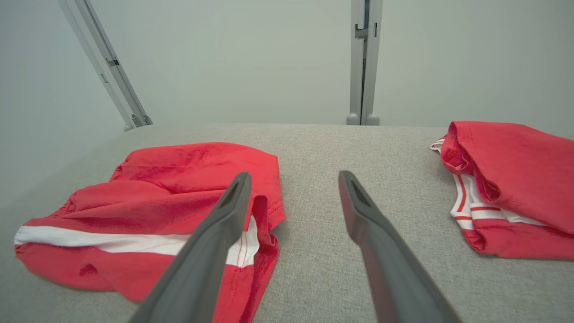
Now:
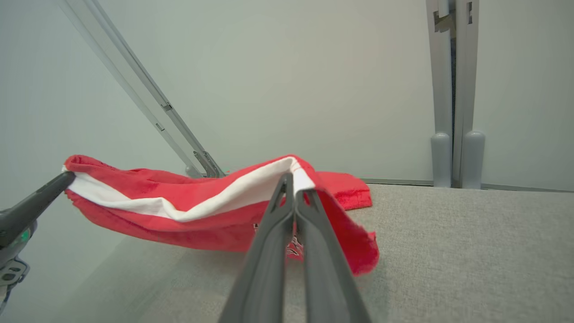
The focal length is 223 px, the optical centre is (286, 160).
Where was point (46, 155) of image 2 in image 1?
out of view
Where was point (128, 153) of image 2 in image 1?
[65, 97]
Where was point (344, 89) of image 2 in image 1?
[290, 70]
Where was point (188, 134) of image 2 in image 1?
[132, 95]
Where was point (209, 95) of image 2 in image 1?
[166, 56]
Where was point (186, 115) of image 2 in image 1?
[134, 74]
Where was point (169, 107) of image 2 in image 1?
[115, 63]
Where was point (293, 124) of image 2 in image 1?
[244, 95]
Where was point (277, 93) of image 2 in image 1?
[235, 65]
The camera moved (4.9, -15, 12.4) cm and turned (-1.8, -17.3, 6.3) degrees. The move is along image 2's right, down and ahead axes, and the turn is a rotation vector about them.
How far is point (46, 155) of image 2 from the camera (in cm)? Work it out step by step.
Match in image 1: out of view, so can't triangulate
Estimated depth ≈ 62.6 cm
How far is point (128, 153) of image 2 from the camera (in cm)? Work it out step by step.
Match in image 1: (65, 97)
Lens distortion: too large to triangulate
Estimated depth ≈ 81.0 cm
